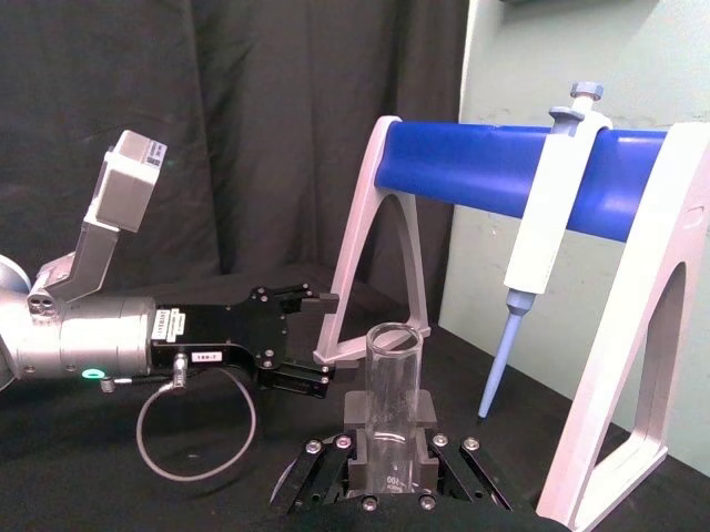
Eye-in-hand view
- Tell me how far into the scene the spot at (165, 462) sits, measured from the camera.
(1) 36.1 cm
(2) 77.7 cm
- (1)
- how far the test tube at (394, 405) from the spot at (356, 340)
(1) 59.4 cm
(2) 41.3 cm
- (2)
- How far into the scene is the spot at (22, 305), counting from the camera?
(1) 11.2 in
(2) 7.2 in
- (1)
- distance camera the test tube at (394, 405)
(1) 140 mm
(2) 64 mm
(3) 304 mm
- (1)
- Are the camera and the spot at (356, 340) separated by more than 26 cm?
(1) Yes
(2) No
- (1)
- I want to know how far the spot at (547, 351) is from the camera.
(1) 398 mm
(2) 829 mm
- (2)
